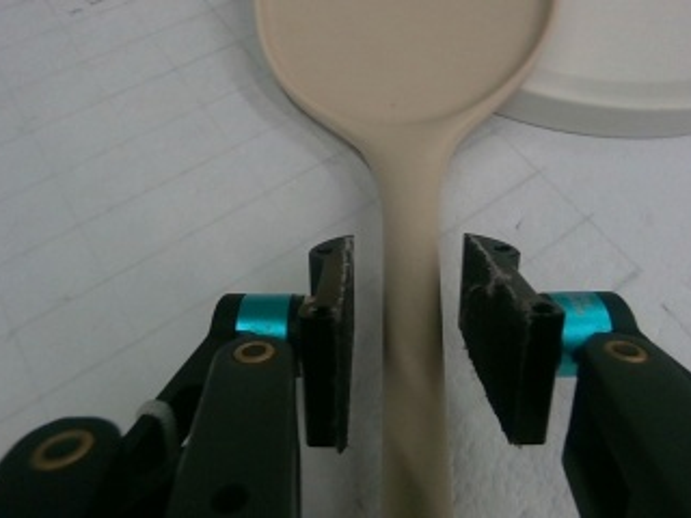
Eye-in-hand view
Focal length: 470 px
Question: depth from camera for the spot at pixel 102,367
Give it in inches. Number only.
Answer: 4.4

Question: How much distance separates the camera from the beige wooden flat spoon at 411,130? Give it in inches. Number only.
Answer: 4.7

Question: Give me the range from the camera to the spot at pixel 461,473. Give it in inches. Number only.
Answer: 4.0

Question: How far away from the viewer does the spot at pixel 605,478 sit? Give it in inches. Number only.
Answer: 2.4

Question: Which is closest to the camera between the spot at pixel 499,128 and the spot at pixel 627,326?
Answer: spot at pixel 627,326

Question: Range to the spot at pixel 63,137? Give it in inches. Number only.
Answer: 5.6

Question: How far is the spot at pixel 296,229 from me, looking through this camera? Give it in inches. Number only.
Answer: 5.1

